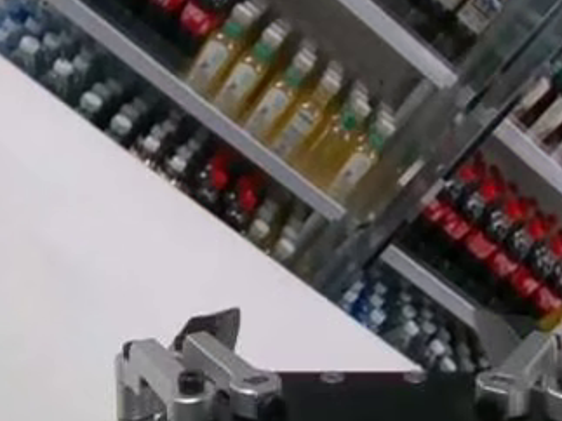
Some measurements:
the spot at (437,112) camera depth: 1081 mm
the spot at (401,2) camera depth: 1105 mm
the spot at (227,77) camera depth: 1147 mm
